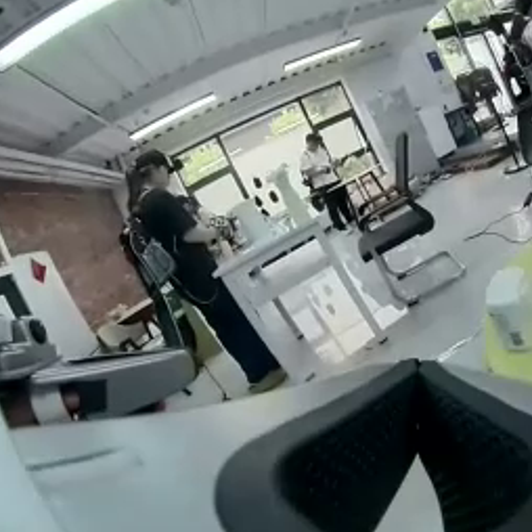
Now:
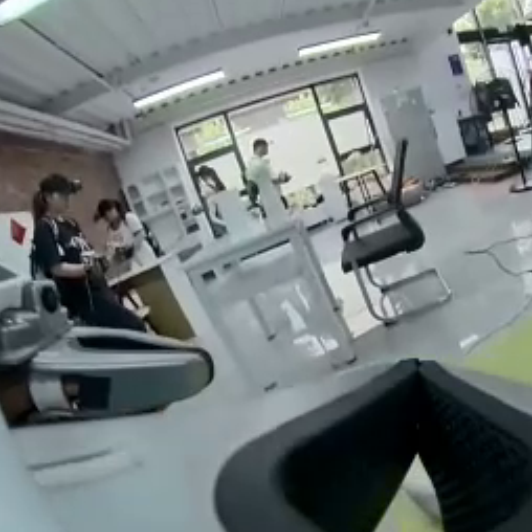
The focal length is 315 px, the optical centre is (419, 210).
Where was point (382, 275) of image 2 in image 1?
[395, 265]
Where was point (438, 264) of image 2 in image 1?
[448, 247]
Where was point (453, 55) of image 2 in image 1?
[431, 52]
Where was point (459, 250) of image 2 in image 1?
[460, 237]
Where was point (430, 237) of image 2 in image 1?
[439, 220]
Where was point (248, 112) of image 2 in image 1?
[238, 132]
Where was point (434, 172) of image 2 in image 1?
[428, 167]
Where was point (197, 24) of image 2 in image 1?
[185, 51]
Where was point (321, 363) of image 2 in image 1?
[353, 349]
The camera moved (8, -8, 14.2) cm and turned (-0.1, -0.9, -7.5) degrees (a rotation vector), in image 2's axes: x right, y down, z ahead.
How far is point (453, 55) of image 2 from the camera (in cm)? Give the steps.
In image 1: (431, 52)
Lens distortion: too large to triangulate
Estimated depth ≈ 484.3 cm
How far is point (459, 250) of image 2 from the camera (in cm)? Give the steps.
In image 1: (460, 237)
Lens distortion: small
Without the rotation = (460, 237) rotated by (0.1, 0.9, 7.5) degrees = (461, 242)
Disparity in y = 242 - 250 = -8 px, too small to triangulate
Estimated depth ≈ 245.3 cm
